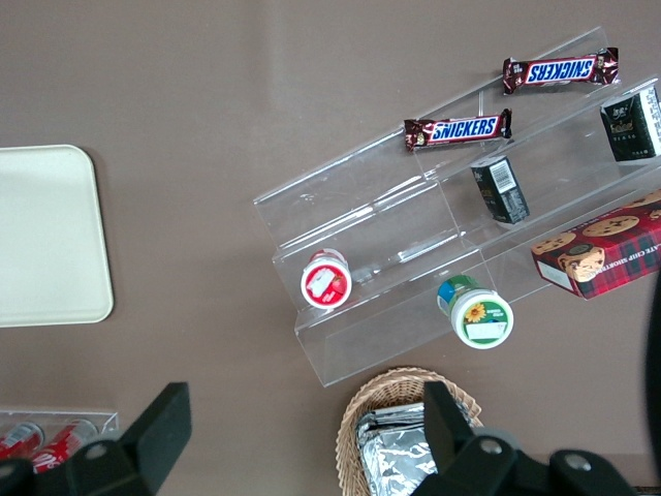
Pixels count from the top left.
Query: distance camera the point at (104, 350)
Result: That's 606 mm.
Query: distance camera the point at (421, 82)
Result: That's 534 mm.
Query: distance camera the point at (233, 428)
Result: That's 622 mm.
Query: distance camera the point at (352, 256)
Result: That's 572 mm.
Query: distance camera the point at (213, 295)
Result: That's 587 mm.
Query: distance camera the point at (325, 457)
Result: That's 629 mm.
